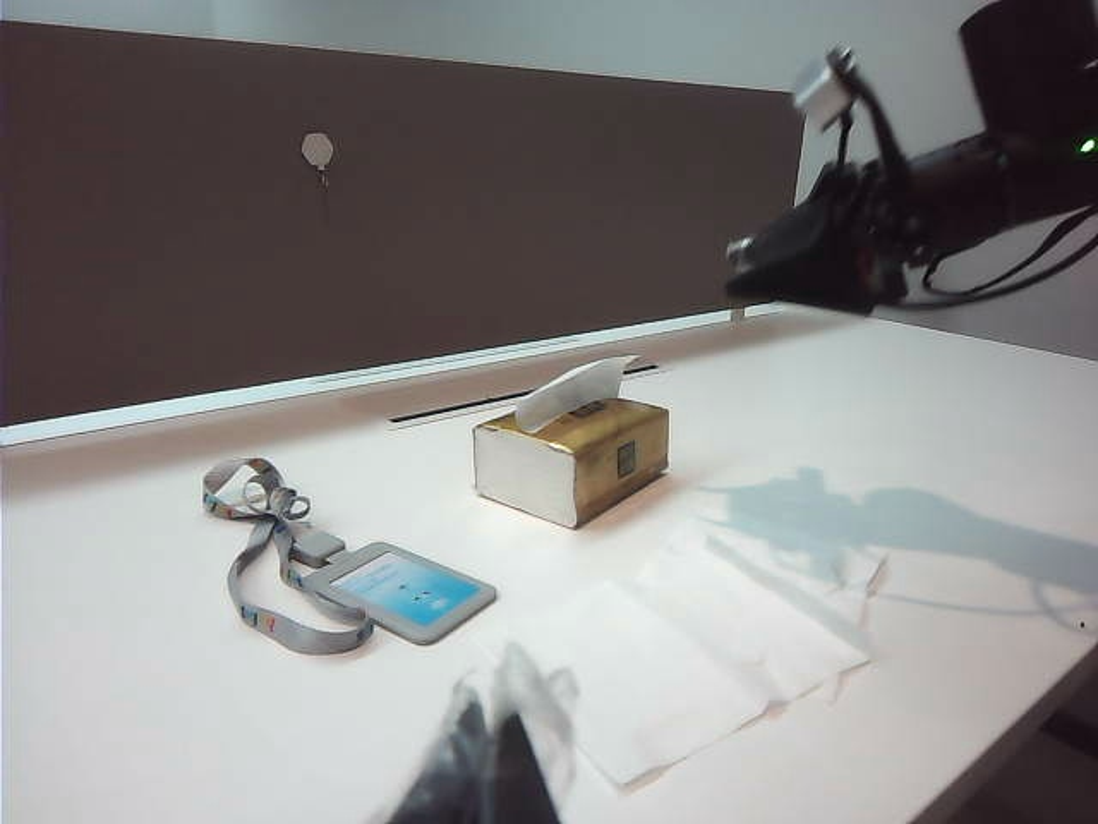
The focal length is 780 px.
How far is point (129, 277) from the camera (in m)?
0.690
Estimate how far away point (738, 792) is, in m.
0.338
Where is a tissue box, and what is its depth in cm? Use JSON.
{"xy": [561, 472], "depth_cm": 55.3}
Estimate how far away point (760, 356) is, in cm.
104.1
